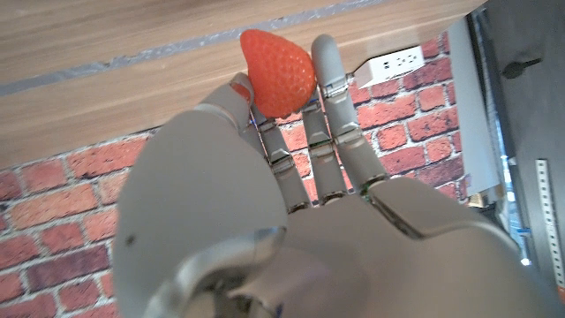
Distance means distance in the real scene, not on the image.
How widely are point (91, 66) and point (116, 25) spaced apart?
0.237ft

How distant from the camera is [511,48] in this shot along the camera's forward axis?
45.84 inches

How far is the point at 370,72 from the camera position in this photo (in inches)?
18.48

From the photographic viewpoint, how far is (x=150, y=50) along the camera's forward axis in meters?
0.215

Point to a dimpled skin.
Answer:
(278, 71)

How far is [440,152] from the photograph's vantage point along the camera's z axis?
0.599 metres

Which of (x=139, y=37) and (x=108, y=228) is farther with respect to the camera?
(x=108, y=228)

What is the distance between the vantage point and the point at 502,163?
130.0 centimetres

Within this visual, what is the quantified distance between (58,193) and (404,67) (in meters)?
0.861

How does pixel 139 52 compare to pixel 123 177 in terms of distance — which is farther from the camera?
pixel 123 177

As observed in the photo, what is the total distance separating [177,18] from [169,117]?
0.293 metres

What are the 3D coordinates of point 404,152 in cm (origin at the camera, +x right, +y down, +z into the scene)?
(37.7, -3.2, 58.4)

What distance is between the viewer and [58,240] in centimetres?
45.9

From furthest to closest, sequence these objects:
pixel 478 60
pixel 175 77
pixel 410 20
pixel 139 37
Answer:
pixel 478 60 → pixel 410 20 → pixel 175 77 → pixel 139 37

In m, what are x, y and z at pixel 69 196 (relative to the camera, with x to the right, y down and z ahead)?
(-0.485, 0.069, 0.457)

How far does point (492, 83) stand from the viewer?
127.3cm

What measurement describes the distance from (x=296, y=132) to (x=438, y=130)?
0.442 meters

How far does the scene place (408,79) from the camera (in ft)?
1.871
